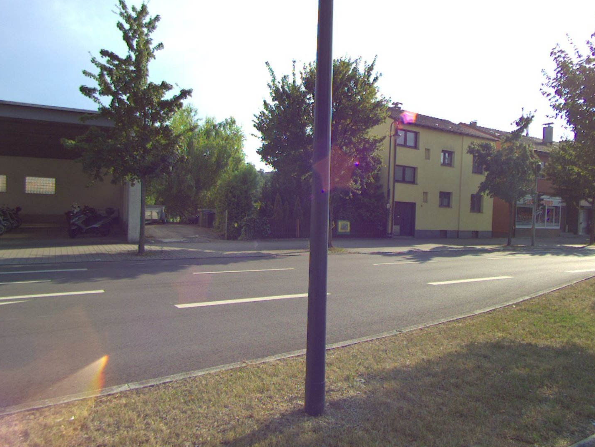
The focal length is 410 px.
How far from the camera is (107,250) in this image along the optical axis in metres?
13.9

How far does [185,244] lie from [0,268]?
23.5 ft

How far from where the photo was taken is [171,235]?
60.1ft

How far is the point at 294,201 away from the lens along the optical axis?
75.1ft

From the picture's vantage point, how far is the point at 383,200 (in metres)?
25.2

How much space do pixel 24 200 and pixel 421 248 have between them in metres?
29.7

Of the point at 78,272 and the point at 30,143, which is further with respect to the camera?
the point at 30,143

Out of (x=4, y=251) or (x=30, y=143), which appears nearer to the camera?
(x=4, y=251)

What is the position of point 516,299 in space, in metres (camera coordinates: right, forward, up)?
(3.69, 7.03, -1.23)

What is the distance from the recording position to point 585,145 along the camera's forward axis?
6.90 m

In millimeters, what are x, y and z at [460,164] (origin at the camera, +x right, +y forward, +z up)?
(11539, 29225, 3987)

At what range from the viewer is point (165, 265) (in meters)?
10.9

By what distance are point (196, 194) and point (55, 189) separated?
44.8ft

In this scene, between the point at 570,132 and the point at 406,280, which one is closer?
the point at 570,132

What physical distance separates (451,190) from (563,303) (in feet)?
76.8

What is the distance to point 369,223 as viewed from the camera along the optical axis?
993 inches

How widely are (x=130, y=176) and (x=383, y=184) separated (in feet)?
52.7

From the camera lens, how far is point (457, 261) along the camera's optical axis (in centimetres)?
1403

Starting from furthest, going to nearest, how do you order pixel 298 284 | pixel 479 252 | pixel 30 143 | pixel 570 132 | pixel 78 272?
pixel 30 143, pixel 479 252, pixel 78 272, pixel 298 284, pixel 570 132

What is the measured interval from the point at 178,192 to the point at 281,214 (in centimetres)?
1030

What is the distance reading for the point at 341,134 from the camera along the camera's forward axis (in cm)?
1751

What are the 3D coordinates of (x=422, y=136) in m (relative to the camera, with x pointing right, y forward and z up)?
(8.17, 27.02, 5.49)

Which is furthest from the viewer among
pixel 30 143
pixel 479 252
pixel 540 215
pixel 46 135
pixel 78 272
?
pixel 540 215
